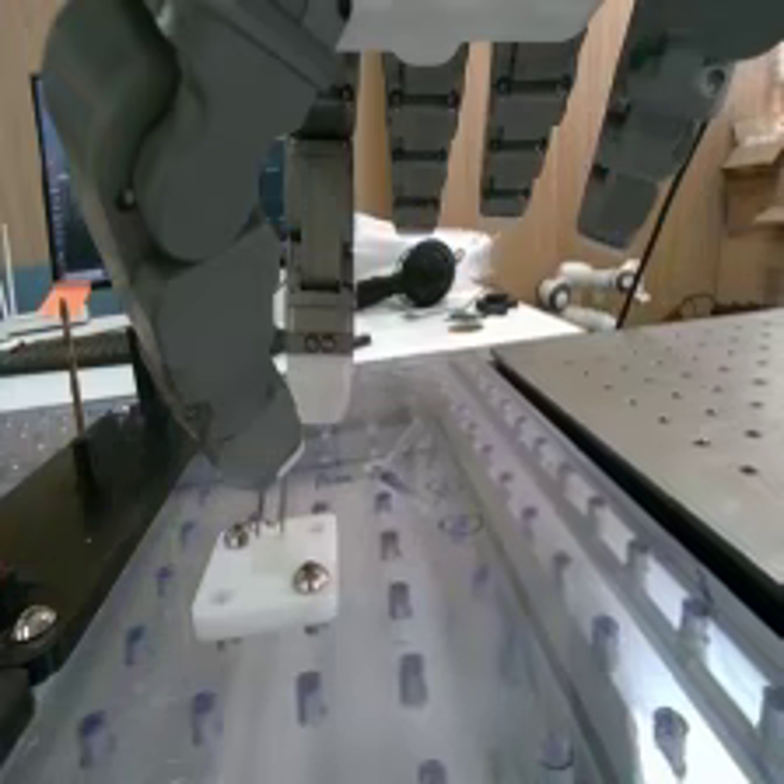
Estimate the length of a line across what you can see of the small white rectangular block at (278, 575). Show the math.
True size: about 4.0 cm
Edge pixels: (196, 592), (337, 564)
Size in the image = sqrt((337 - 196)^2 + (592 - 564)^2) = 144 px
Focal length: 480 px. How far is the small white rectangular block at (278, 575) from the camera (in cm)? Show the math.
Distance = focal length * true size / size in the image = 480 * 4.0 / 144 = 13.3 cm
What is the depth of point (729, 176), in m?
2.801
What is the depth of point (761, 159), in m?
2.540
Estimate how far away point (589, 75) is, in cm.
255.4
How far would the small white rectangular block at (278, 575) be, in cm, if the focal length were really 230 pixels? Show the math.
Distance = focal length * true size / size in the image = 230 * 4.0 / 144 = 6.4 cm
